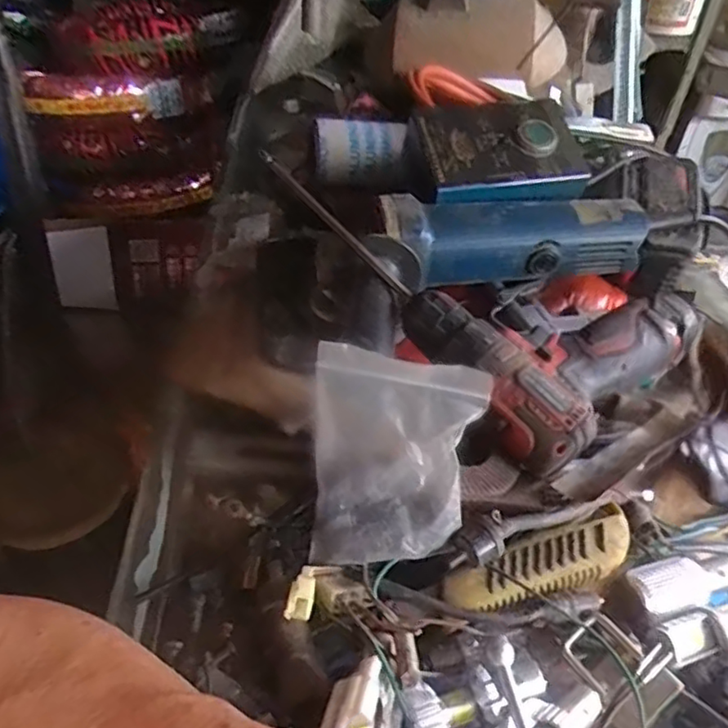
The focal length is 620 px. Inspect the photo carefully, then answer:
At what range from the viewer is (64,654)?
0.28 meters

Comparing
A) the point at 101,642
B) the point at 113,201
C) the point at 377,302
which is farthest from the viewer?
the point at 113,201

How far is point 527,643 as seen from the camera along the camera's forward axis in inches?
13.51

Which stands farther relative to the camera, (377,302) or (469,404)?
(377,302)

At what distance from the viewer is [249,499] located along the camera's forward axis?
40.0cm

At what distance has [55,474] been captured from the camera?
1236mm

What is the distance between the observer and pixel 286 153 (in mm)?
910

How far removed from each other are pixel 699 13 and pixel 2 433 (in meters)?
1.83

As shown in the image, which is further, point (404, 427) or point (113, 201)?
point (113, 201)

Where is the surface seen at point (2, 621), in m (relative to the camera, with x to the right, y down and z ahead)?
(-0.173, 0.123, 0.295)

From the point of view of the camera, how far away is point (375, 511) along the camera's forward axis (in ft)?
1.11

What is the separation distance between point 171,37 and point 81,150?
0.30 m

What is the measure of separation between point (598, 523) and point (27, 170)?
1458 millimetres

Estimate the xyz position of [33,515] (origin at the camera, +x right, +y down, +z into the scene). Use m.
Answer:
(-0.677, 0.310, 1.266)

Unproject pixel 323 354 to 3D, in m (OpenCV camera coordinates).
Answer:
(-0.022, -0.005, 0.345)

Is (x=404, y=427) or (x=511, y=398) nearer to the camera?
(x=404, y=427)

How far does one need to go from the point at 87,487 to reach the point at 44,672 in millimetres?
1112

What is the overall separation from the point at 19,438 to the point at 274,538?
976 mm

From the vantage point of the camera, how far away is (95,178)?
52.10 inches

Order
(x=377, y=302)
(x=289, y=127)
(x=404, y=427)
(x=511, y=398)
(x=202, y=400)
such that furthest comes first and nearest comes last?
(x=289, y=127), (x=202, y=400), (x=377, y=302), (x=511, y=398), (x=404, y=427)

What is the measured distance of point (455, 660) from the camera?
32.3 centimetres

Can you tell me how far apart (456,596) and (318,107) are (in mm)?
860

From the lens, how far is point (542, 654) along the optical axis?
33.9 cm
